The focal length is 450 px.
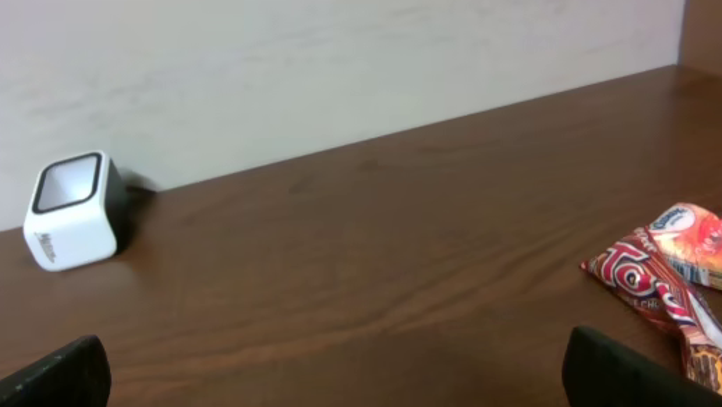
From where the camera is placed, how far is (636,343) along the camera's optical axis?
287 millimetres

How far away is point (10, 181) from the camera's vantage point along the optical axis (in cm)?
55.7

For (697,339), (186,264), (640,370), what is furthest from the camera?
(186,264)

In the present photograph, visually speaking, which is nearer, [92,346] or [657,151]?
[92,346]

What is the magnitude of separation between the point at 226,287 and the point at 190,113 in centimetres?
26.5

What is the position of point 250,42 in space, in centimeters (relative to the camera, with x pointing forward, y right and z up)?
(53.5, -13.3, 19.3)

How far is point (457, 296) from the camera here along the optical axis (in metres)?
0.347

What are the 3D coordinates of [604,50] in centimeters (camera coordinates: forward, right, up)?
(63.6, 32.9, 20.7)

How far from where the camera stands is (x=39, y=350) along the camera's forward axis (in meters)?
0.369

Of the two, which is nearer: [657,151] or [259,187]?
[657,151]

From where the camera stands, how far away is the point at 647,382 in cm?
7.5

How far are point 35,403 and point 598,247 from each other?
0.383 m

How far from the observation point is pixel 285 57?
0.551 metres

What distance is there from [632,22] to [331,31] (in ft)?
1.330

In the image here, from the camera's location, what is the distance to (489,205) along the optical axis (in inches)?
17.46

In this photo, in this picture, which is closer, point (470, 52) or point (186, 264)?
point (186, 264)

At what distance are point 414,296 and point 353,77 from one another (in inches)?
12.93

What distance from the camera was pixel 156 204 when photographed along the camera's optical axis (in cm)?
57.2

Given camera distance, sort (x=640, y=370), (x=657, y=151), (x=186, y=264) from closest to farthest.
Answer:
(x=640, y=370) < (x=186, y=264) < (x=657, y=151)

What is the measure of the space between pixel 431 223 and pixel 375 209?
0.066 meters

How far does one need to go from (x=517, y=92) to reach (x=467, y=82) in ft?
0.254

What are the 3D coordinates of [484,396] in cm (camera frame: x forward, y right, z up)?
(27.3, 7.3, -11.5)

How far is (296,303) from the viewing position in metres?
0.369
